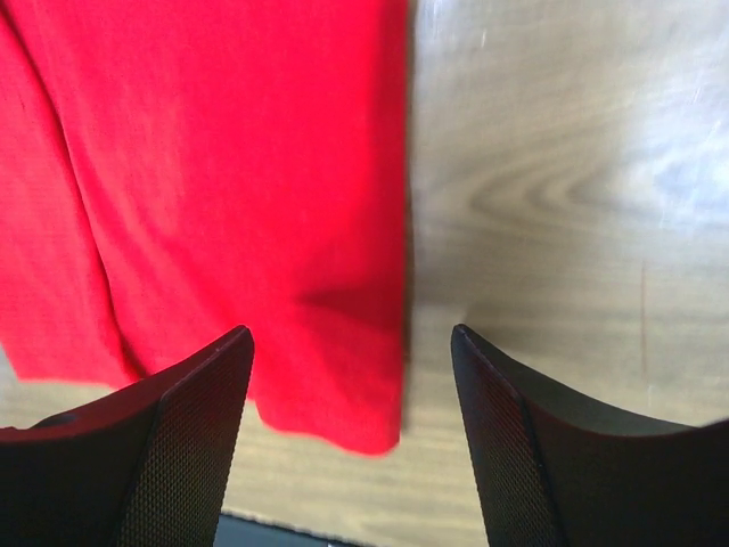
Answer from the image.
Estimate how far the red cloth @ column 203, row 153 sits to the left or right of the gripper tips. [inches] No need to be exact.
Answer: Should be 2 inches to the left.
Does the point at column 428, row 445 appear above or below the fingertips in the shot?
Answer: The point at column 428, row 445 appears below the fingertips in the shot.
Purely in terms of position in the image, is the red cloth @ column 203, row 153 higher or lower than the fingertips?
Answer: The red cloth @ column 203, row 153 is higher in the image.
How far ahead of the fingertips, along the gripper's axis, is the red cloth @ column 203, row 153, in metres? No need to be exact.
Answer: I'd say 0.05 metres.
